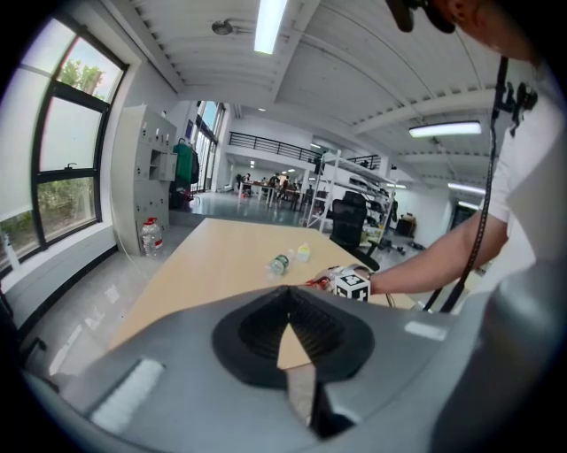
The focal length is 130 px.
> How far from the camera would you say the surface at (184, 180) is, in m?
around 2.51 m
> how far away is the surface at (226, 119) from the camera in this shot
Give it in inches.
around 186 in
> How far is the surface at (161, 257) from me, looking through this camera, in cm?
around 147 cm
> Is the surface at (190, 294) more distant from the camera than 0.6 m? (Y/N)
N
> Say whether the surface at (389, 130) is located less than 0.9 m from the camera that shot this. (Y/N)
N
